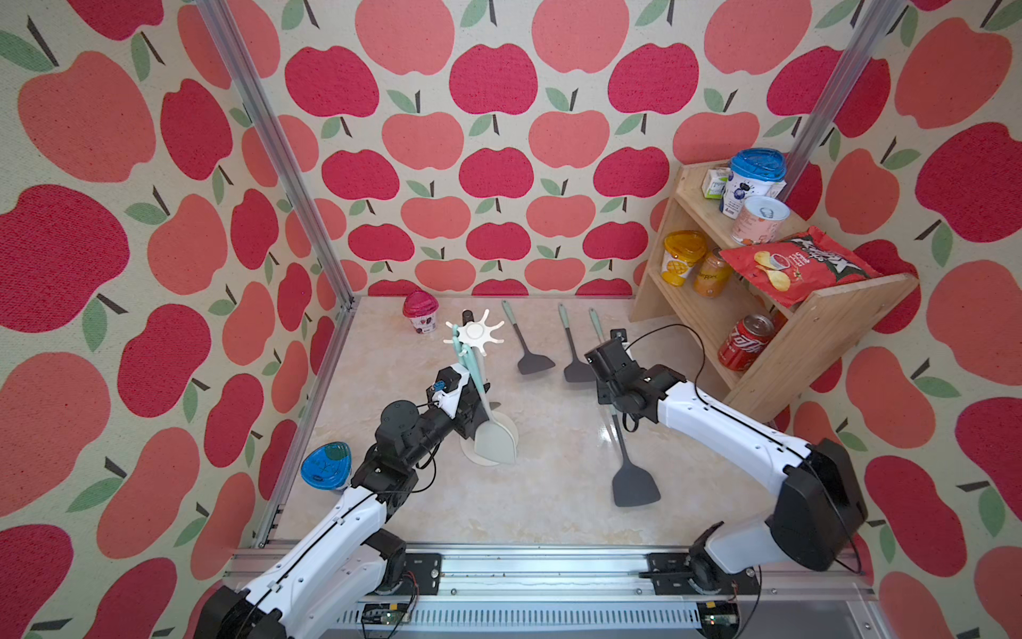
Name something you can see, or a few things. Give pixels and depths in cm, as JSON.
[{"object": "orange schweppes can", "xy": [711, 276], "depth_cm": 88.4}, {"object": "blue plastic bowl", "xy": [327, 466], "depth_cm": 79.2}, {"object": "pink lid yogurt cup", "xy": [419, 307], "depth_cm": 107.2}, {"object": "wooden shelf unit", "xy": [755, 351], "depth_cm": 73.6}, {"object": "small green white carton", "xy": [716, 179], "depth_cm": 79.7}, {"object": "red chips bag", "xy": [785, 272], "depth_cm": 63.4}]
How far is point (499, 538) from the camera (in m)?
0.803
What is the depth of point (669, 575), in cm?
74.9
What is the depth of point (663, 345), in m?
1.143
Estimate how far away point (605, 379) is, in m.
0.678
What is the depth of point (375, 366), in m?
1.081
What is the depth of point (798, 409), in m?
0.925
